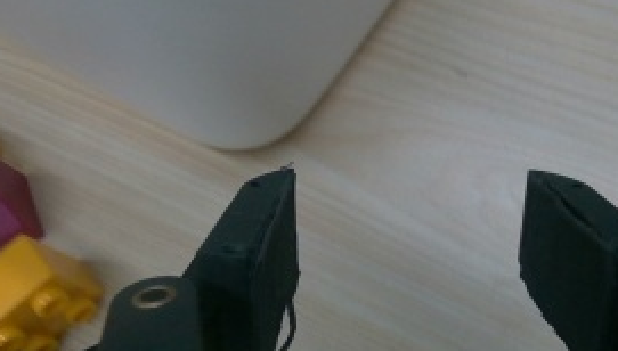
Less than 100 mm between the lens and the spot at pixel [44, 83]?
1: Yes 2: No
2
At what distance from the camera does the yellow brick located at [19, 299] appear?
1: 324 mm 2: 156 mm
2
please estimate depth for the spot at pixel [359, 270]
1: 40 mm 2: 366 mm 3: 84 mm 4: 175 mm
4
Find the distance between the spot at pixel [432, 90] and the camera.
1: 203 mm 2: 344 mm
1
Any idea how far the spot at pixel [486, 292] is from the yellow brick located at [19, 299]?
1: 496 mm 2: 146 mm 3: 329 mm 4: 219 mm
2
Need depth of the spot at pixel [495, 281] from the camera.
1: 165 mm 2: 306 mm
1
